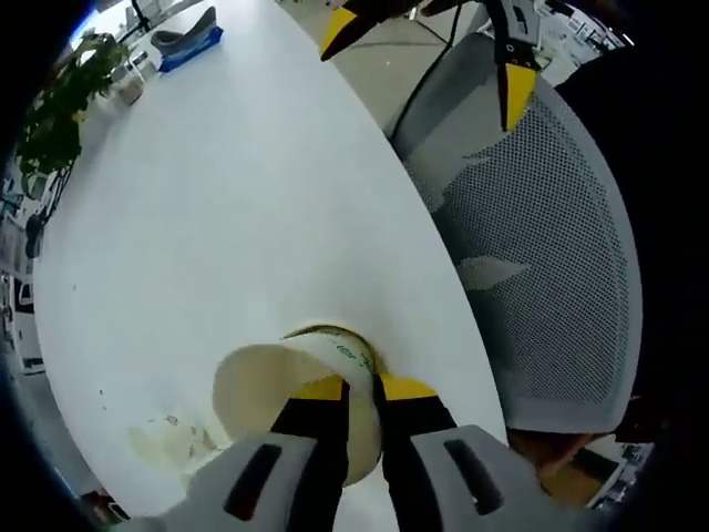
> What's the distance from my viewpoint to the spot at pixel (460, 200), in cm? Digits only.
23.2
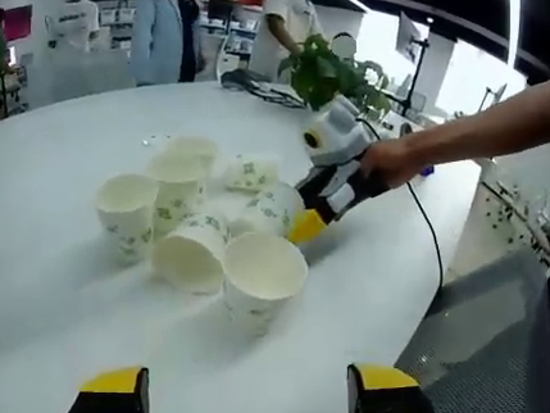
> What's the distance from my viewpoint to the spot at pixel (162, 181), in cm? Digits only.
27.5
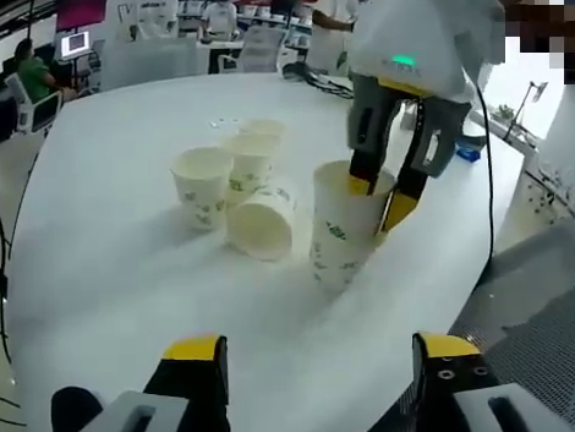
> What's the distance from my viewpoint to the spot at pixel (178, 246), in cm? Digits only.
29.0
